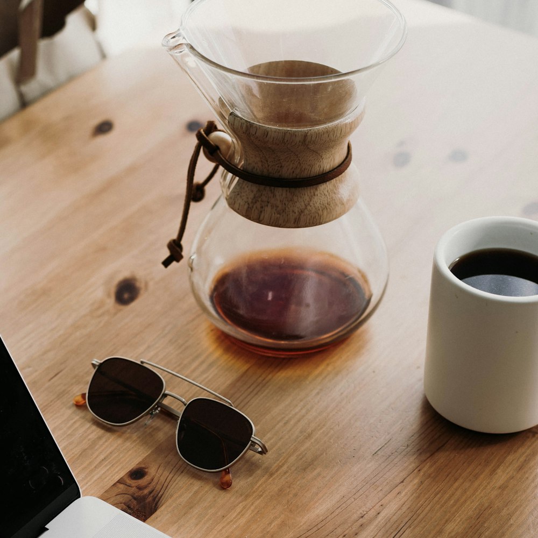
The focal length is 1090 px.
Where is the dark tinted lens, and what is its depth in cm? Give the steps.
Location: (212, 434)
Edges: (177, 430), (249, 438)
Span in the image = sqrt((249 - 177)^2 + (438 - 430)^2) = 72 px
True span: about 4.9 cm
Depth = focal length * true span / span in the image = 1090 * 4.9 / 72 = 74.2 cm
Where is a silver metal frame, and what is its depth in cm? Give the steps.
Location: (177, 413)
Edges: (91, 363), (266, 452)
Span in the image = sqrt((266 - 91)^2 + (452 - 363)^2) = 196 px
True span: about 13.6 cm
Depth = focal length * true span / span in the image = 1090 * 13.6 / 196 = 75.6 cm
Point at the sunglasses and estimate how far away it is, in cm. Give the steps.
Location: (195, 423)
Edges: (92, 376), (263, 453)
Span in the image = sqrt((263 - 92)^2 + (453 - 376)^2) = 188 px
True span: about 12.9 cm
Depth = focal length * true span / span in the image = 1090 * 12.9 / 188 = 74.8 cm
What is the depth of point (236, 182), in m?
0.73
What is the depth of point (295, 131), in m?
0.68
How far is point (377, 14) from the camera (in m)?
0.73
